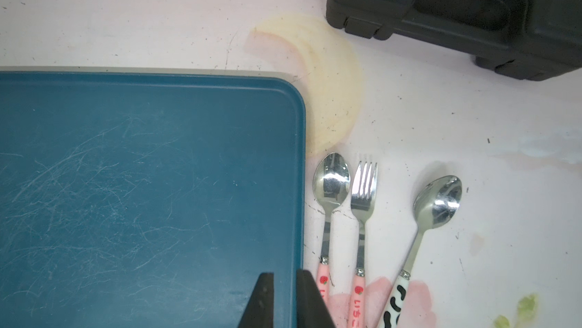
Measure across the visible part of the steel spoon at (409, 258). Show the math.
Physical size: about 14.9 cm
Endpoints: (377, 326), (450, 175)
Size in pixels = sqrt((450 - 377)^2 + (326 - 175)^2) = 168 px
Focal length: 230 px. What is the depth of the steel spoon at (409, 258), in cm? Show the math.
Distance = focal length * physical size / size in pixels = 230 * 14.9 / 168 = 20.4 cm
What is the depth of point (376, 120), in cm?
24.6
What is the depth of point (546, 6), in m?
0.191
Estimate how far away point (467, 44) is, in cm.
21.5
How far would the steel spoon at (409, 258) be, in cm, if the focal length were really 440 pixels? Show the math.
Distance = focal length * physical size / size in pixels = 440 * 14.9 / 168 = 39.0 cm
